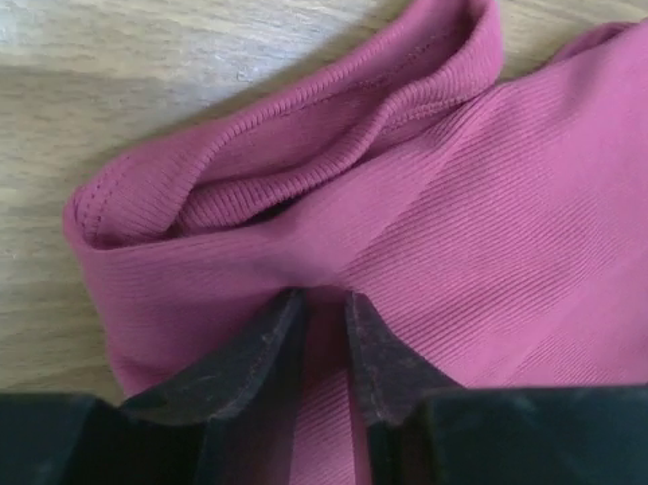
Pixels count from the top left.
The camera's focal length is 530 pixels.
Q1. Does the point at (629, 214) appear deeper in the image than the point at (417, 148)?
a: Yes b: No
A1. a

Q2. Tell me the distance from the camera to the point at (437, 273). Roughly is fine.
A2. 6 in

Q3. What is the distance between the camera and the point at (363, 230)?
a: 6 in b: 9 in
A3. a

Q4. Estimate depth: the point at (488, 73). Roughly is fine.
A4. 6 in

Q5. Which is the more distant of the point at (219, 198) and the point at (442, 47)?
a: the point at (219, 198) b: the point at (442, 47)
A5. b

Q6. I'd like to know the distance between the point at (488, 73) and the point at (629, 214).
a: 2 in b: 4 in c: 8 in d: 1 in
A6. b

